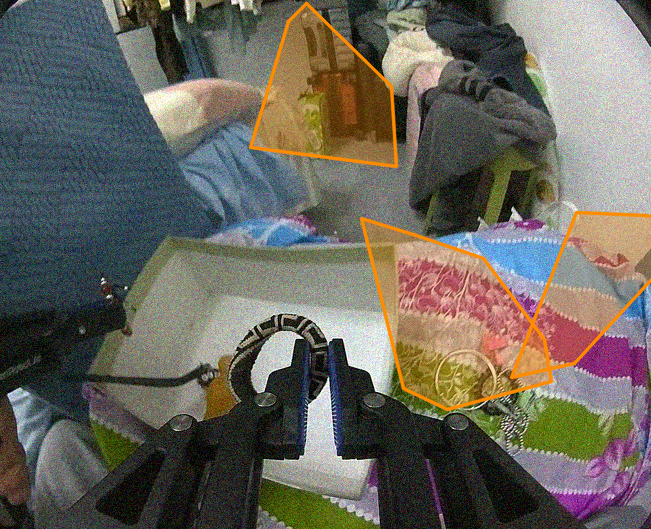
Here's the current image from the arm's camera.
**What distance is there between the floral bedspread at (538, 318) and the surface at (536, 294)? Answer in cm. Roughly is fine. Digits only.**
3

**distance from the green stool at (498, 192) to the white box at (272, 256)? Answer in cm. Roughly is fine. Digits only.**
63

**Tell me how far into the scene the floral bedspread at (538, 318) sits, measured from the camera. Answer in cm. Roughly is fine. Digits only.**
25

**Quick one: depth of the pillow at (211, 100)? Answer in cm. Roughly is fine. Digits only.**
37

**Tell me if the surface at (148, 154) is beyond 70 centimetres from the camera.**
Nope.

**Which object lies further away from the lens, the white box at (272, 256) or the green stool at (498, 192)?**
green stool

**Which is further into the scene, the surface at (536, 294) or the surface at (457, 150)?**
surface at (457, 150)

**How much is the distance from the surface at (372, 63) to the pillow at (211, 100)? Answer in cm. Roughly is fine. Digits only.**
113

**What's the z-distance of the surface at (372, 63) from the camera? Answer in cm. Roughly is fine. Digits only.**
109

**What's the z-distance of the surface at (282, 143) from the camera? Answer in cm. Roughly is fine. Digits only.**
68

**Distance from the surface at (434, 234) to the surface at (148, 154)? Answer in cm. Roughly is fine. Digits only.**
91

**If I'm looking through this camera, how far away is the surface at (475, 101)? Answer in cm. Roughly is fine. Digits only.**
52

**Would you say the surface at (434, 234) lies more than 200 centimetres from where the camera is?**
Nope.

